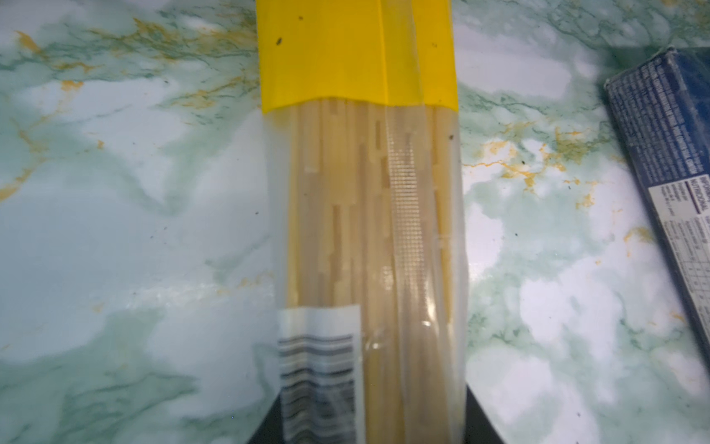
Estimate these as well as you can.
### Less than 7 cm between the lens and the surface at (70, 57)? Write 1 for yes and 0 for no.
0

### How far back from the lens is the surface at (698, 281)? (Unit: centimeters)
Looks like 12.7 cm.

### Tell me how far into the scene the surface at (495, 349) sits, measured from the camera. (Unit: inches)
The surface at (495, 349) sits about 4.8 in away.

